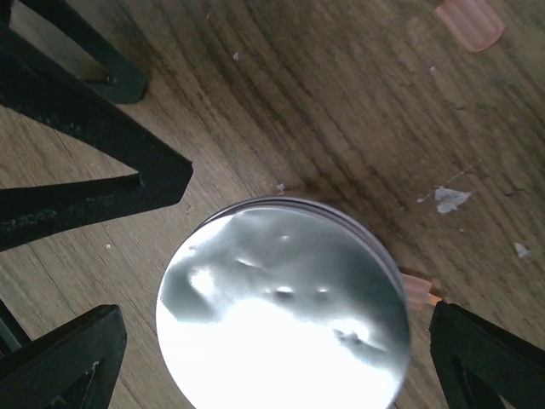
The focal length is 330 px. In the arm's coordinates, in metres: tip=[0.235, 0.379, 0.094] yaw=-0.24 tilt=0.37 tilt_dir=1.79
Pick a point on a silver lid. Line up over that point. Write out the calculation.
Silver lid: at (283, 313)
Where the gripper would land: (279, 315)
Gap right in the image ≈ 0.001 m
Gap up in the image ≈ 0.000 m
Image right, in the arm's axes = (cos(yaw), sin(yaw)) = (cos(-0.24), sin(-0.24)) = (0.971, -0.238)
Image up, in the arm's axes = (-sin(yaw), cos(yaw)) = (0.238, 0.971)
Move = gap right · image right + gap up · image up = 0.001 · (0.971, -0.238) + 0.000 · (0.238, 0.971) = (0.001, 0.000) m
Target = tip + move = (0.235, 0.379) + (0.001, 0.000) = (0.236, 0.379) m
Length of the move = √(0.001² + 0.000²) = 0.001 m
Already lined up (within 0.02 m)? 0.001 < 0.02, so yes
